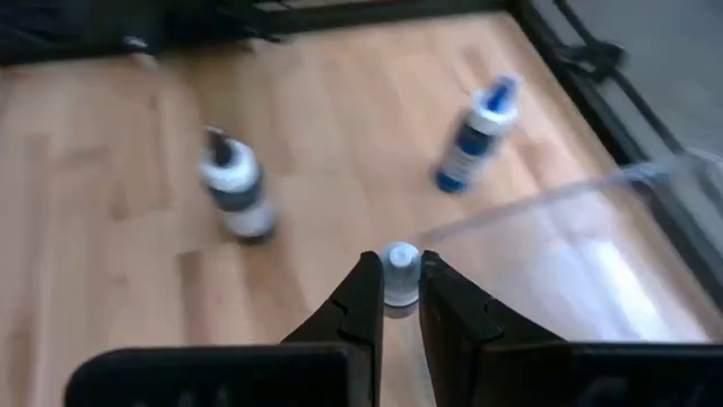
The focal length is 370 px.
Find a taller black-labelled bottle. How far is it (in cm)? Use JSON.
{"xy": [232, 173], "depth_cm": 20.3}
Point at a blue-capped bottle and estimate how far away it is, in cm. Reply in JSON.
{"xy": [490, 118], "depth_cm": 24.4}
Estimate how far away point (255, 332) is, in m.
0.254
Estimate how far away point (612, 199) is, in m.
0.339
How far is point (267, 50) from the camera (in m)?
0.377
